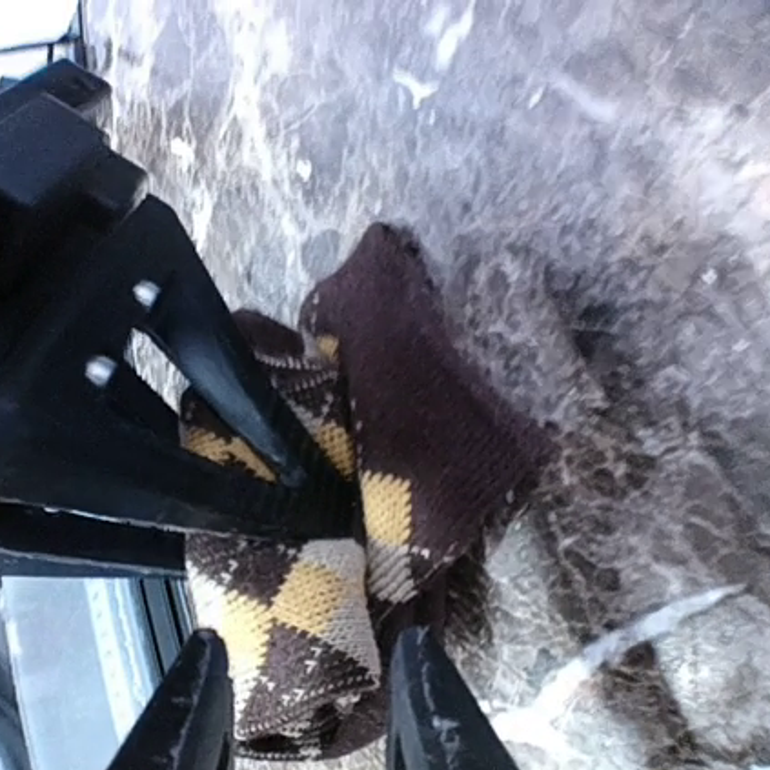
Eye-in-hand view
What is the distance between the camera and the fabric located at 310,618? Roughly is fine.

The camera is 110 mm from the fabric located at 310,618.

